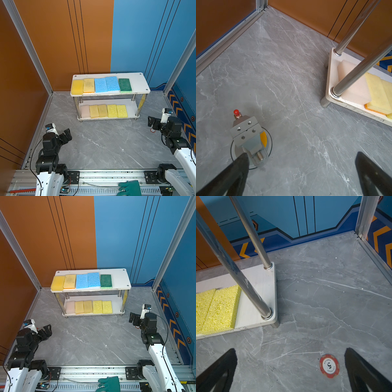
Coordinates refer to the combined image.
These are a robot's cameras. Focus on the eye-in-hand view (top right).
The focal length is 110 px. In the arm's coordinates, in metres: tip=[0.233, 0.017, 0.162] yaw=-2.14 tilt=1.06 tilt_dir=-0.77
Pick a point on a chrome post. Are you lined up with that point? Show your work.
Chrome post: pixel (370, 60)
Spot straight below the gripper: (275, 165)
Error right in the image ≈ 0.116 m
Error up in the image ≈ 0.136 m
Image right, in the arm's axes = (cos(yaw), sin(yaw)) = (cos(-2.14), sin(-2.14)) = (-0.539, -0.842)
Image up, in the arm's axes = (-sin(yaw), cos(yaw)) = (0.842, -0.539)
Move = error right × image right + error up × image up = 0.116 × (-0.539, -0.842) + 0.136 × (0.842, -0.539) = (0.052, -0.171) m
Target = tip + move = (0.233, 0.017) + (0.052, -0.171) = (0.285, -0.154) m
Length of the move = √(0.052² + (-0.171)²) = 0.179 m
Lined up (within 0.02 m)? 0.179 ≥ 0.02, so no
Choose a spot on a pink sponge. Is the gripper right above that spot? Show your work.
Pink sponge: pixel (356, 92)
Spot straight below the gripper: (275, 165)
Error right in the image ≈ 0.161 m
Error up in the image ≈ 0.135 m
Image right, in the arm's axes = (cos(yaw), sin(yaw)) = (cos(-2.14), sin(-2.14)) = (-0.539, -0.842)
Image up, in the arm's axes = (-sin(yaw), cos(yaw)) = (0.842, -0.539)
Move = error right × image right + error up × image up = 0.161 × (-0.539, -0.842) + 0.135 × (0.842, -0.539) = (0.027, -0.208) m
Target = tip + move = (0.233, 0.017) + (0.027, -0.208) = (0.260, -0.191) m
Length of the move = √(0.027² + (-0.208)²) = 0.210 m
Lined up (within 0.02 m)? 0.210 ≥ 0.02, so no
